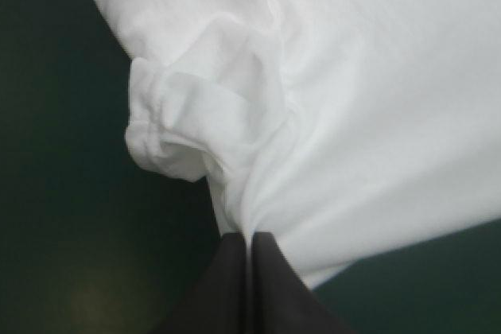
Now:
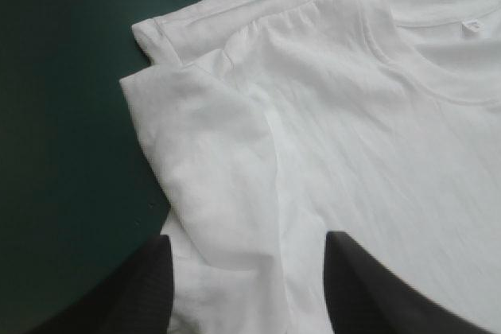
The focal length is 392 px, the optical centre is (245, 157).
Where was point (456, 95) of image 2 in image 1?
out of view
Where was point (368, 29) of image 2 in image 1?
out of view
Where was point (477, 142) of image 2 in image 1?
out of view
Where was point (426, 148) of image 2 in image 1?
out of view
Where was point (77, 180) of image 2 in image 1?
[100, 215]
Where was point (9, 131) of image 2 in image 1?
[11, 167]
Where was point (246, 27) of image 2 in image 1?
out of view
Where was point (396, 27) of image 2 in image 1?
out of view
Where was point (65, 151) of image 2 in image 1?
[79, 182]
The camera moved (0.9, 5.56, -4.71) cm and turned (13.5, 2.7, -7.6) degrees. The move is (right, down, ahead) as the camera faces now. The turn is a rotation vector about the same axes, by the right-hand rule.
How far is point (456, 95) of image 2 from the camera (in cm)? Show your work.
Same point in image 1: out of view, so can't triangulate
Depth by eye ≈ 28.5 cm
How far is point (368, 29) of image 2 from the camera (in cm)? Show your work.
Same point in image 1: out of view, so can't triangulate
Depth by eye ≈ 30.0 cm
